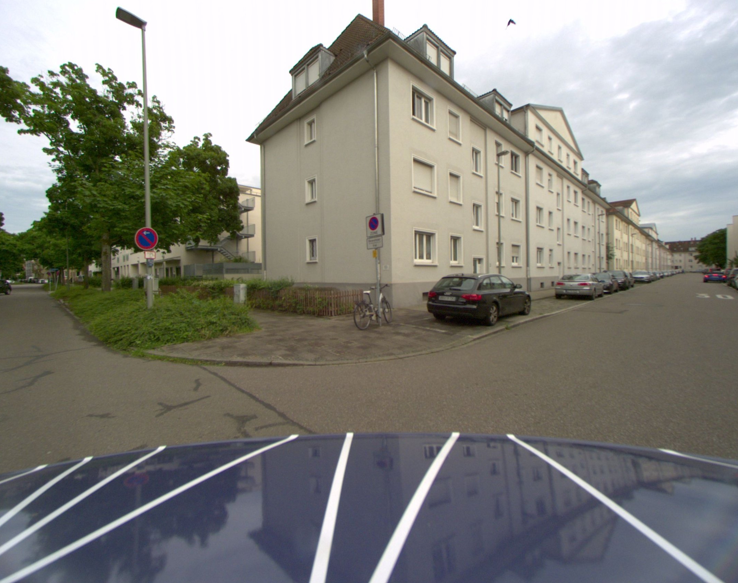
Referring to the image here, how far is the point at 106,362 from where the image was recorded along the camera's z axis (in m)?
6.18

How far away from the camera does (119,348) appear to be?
6.92 meters

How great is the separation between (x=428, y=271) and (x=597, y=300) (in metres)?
11.0

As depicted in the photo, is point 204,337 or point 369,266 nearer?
point 204,337

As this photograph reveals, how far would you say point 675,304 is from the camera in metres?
16.0

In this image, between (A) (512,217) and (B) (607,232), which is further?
(B) (607,232)

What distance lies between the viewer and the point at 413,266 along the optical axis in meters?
13.1

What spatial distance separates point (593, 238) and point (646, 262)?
59886 mm

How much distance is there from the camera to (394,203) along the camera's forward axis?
12197 millimetres

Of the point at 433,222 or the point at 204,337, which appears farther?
the point at 433,222

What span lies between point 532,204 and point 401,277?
49.5 ft

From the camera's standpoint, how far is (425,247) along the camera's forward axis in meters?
14.2

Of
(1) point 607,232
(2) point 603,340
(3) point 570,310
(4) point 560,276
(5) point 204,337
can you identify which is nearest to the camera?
(5) point 204,337

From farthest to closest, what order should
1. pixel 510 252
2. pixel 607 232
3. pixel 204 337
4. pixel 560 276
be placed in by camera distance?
pixel 607 232, pixel 560 276, pixel 510 252, pixel 204 337

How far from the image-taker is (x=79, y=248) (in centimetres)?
2641

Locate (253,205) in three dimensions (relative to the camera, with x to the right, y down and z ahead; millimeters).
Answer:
(-13606, -10072, 35403)

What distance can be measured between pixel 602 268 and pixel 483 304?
42884 millimetres

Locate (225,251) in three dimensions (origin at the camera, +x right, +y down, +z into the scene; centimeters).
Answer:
(-1446, -405, 3022)

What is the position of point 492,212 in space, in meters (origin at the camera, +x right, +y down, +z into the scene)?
(7.12, -4.64, 18.46)

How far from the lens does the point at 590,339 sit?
8213 millimetres

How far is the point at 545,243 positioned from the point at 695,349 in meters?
19.2

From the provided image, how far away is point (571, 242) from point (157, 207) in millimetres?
32720

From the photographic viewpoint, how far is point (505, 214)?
64.8ft
